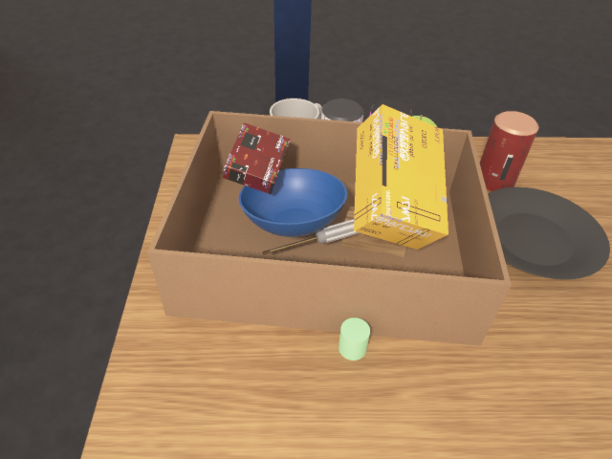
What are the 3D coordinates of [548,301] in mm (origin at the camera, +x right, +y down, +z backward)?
(328, 98, -663)

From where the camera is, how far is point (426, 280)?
53.4 cm

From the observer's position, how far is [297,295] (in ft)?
1.886

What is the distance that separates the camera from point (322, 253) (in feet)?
2.330

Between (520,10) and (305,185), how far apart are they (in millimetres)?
3535

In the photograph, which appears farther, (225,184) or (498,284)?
(225,184)

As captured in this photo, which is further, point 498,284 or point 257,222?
point 257,222

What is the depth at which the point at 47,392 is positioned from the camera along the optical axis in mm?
1379

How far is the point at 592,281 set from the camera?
69.1cm

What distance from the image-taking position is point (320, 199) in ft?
2.326

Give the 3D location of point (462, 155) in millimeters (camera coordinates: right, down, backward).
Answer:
(241, -114, -754)

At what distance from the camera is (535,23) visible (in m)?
3.367

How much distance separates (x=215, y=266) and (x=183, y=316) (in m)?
0.117

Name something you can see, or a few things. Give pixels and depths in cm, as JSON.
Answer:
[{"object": "plate", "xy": [548, 233], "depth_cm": 75.2}, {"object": "screwdriver", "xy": [325, 235], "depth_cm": 65.7}]

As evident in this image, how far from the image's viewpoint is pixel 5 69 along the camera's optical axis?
8.857 ft

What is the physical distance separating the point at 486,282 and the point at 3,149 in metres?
2.295

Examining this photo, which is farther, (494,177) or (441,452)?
(494,177)

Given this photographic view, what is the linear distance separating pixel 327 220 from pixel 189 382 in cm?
25.5
